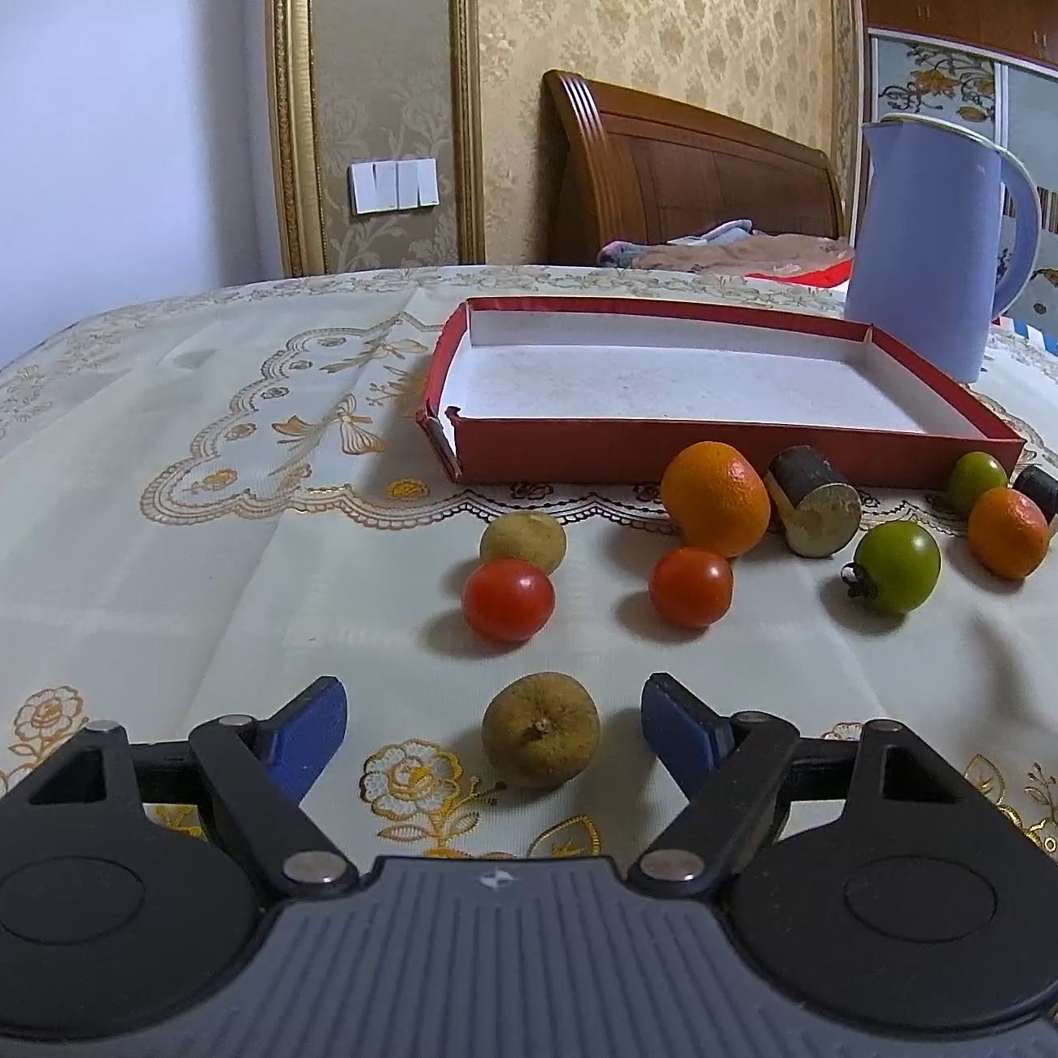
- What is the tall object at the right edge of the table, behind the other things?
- A pale bluish-purple jug
- The small orange at x=1010, y=530 from the brown round fruit at x=542, y=737, distance?
- 22.6cm.
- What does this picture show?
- A gripper reaches over a table with a patterned white cloth, where small fruits, a shallow red box and a pale jug sit, with a bed in the background.
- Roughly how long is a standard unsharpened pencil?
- About 19 centimetres
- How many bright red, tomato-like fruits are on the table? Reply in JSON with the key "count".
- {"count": 2}
- Does the brown round fruit at x=542, y=737 stretch wider than 1cm?
- Yes.
